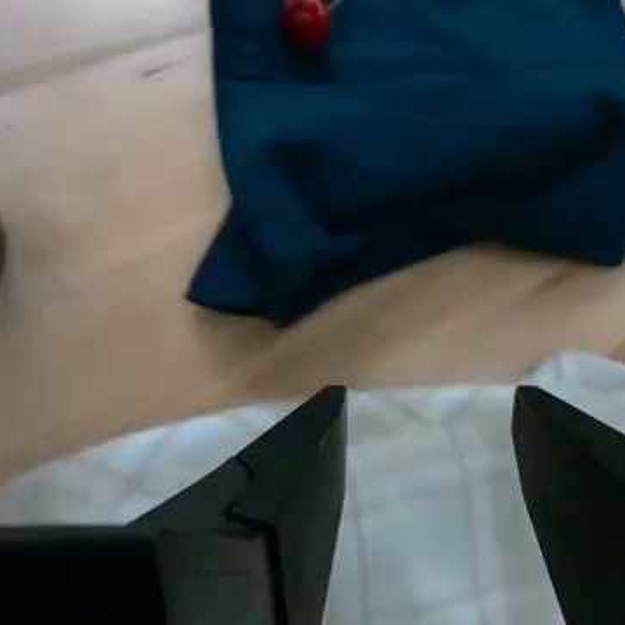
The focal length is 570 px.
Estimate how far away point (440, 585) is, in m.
0.18
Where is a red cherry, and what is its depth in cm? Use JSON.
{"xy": [306, 33], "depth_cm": 25.4}
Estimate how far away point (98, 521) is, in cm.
18.1
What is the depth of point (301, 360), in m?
0.22
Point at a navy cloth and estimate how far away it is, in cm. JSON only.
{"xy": [426, 141], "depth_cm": 22.4}
